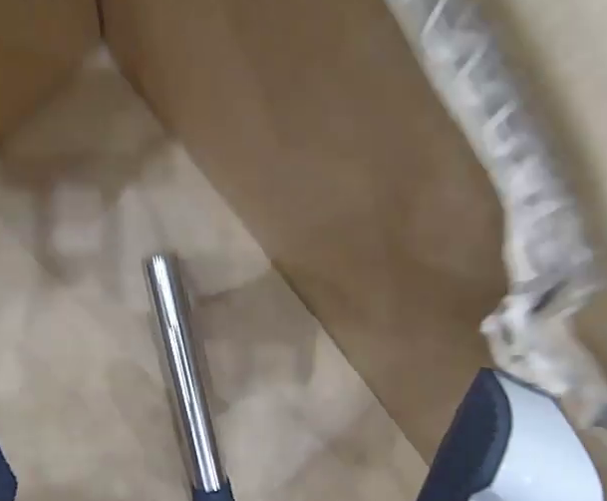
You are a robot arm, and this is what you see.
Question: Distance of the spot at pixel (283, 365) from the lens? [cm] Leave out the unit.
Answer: 22.9

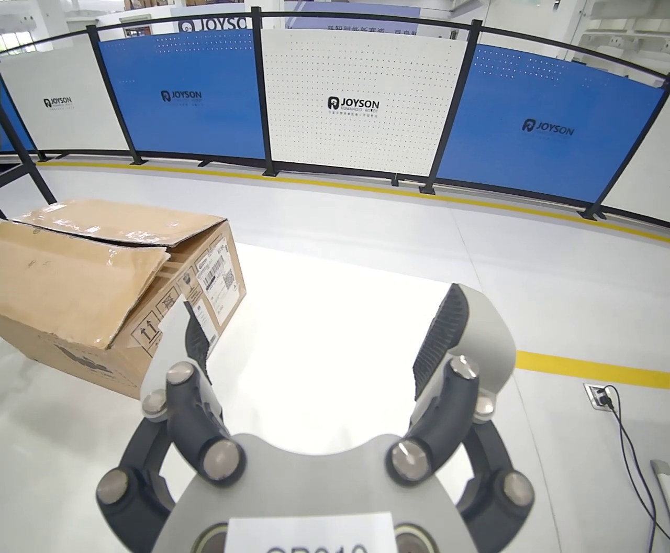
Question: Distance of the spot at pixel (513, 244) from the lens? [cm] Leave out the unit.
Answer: 172.7

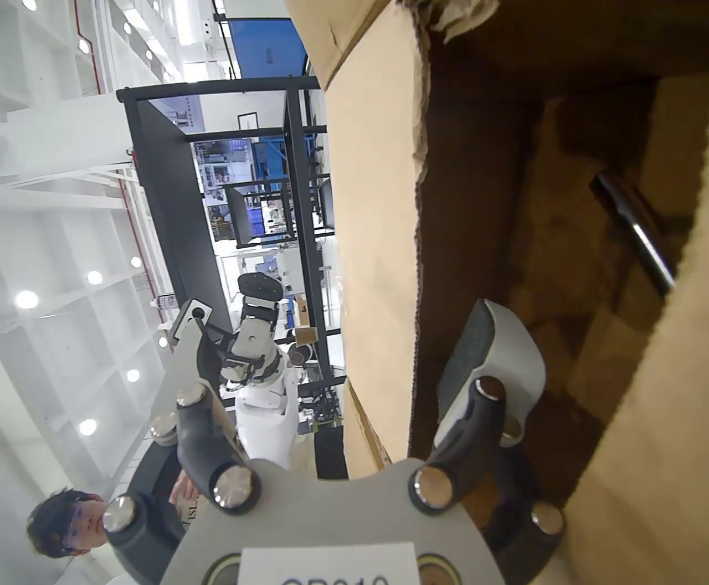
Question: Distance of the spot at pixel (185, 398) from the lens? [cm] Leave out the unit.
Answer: 7.0

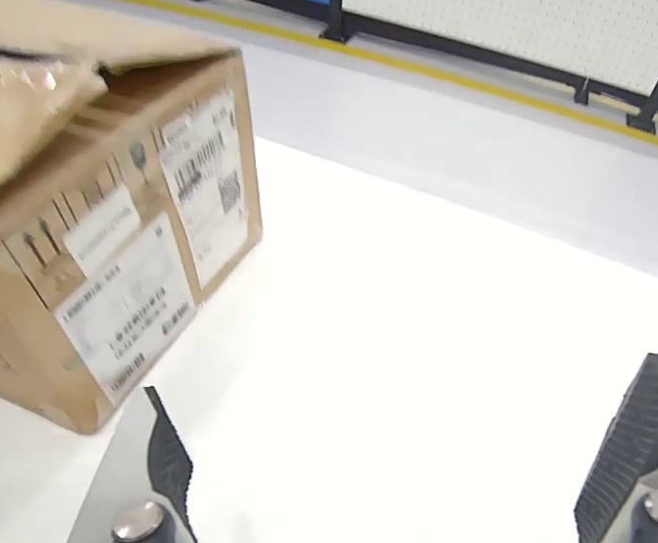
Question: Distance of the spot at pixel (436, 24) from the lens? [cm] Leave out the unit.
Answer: 224.6

